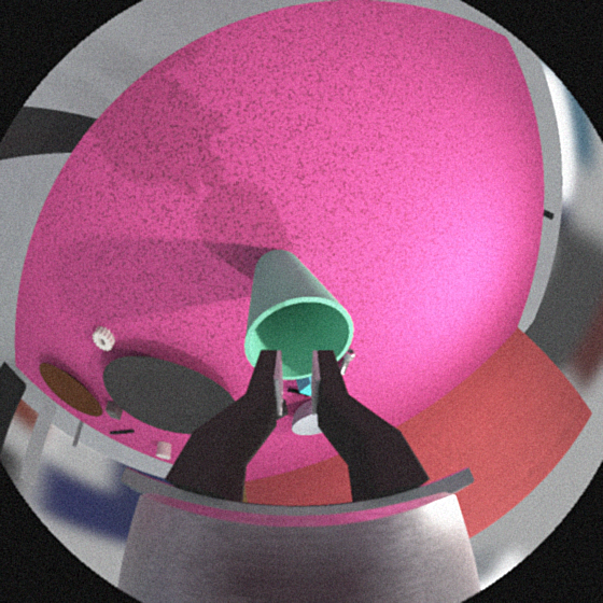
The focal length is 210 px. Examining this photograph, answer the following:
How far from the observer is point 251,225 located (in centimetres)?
18.6

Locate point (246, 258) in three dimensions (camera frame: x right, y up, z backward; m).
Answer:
(-0.055, 0.042, -0.203)

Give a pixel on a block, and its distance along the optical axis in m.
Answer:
(305,386), 0.302 m

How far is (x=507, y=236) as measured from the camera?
10.75 inches

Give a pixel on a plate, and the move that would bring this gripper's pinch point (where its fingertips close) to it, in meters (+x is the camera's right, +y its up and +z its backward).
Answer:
(164, 393), offset (-0.227, -0.124, -0.190)

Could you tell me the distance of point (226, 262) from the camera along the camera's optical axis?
0.655 ft

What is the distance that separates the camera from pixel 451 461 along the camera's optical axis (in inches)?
17.52

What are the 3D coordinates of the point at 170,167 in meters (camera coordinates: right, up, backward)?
(-0.116, 0.119, -0.136)

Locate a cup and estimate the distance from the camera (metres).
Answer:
[294,320], 0.191 metres

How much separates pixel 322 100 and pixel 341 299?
0.733ft

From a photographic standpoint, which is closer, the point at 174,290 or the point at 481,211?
the point at 174,290

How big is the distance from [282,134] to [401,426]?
89.1 cm

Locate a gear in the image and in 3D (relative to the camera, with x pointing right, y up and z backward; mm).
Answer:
(104, 335), at (-257, -44, -190)

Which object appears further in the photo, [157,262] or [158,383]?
[158,383]

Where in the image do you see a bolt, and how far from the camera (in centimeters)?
(347,359), 29.8 centimeters

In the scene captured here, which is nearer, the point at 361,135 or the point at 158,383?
the point at 361,135

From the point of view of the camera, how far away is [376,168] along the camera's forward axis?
17.8cm

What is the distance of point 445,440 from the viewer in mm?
512

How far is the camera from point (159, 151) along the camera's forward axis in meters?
0.124

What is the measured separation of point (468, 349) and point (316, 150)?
0.624 metres

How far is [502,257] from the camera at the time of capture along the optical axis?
0.301m

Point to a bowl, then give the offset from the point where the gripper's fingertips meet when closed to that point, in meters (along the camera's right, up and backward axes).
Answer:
(307, 423), offset (0.014, -0.221, -0.297)

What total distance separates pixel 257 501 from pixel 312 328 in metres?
1.012
